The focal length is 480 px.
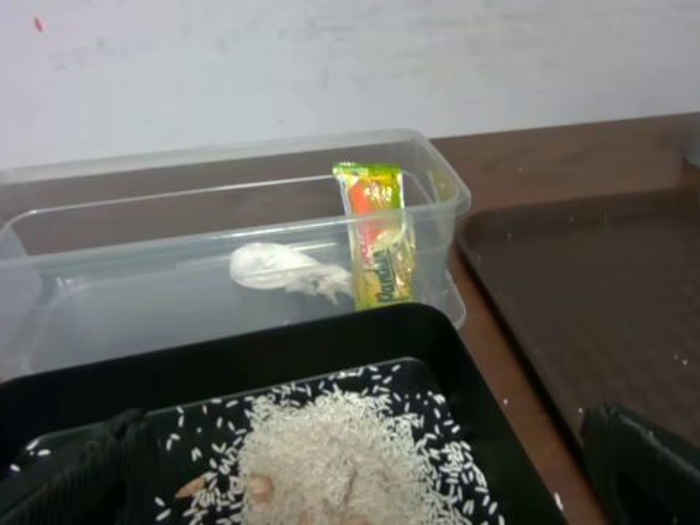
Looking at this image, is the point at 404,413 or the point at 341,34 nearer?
the point at 404,413

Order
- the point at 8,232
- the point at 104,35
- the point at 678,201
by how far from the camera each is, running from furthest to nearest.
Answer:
1. the point at 104,35
2. the point at 678,201
3. the point at 8,232

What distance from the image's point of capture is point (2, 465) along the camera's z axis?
0.838ft

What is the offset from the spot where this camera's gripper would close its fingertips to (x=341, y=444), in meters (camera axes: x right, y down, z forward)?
(-0.007, 0.064, 0.161)

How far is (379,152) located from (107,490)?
320 mm

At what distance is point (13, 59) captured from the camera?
0.489 metres

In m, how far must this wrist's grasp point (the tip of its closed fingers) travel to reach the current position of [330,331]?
0.192

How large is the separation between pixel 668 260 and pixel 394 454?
286 millimetres

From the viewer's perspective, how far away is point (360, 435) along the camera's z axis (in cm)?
26.1

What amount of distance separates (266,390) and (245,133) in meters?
0.369

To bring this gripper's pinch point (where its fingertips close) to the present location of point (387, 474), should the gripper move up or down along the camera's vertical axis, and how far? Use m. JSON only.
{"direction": "down", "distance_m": 0.074}

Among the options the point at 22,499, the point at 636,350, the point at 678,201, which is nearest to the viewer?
the point at 22,499

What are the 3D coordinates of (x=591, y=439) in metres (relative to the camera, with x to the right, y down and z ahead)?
(0.046, 0.034, 0.088)

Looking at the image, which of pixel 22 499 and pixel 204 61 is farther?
pixel 204 61

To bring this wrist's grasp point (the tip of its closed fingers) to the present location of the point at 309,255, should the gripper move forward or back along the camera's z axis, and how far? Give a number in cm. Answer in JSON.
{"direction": "forward", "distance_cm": 18.4}

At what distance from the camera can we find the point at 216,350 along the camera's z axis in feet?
0.901

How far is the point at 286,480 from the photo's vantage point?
0.786ft

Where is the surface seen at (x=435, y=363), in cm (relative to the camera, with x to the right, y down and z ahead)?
(5.3, 6.3, 29.1)

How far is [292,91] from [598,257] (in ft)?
1.224

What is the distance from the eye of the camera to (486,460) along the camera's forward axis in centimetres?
23.7

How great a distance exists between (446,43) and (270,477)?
1.646ft

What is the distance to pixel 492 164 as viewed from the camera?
0.544 meters

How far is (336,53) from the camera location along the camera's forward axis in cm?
53.5

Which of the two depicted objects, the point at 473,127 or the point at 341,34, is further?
the point at 473,127

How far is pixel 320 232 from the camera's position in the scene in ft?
0.878

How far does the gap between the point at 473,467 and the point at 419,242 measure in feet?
0.425

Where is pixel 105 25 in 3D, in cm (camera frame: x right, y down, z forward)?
(-24.7, -24.0, 48.5)
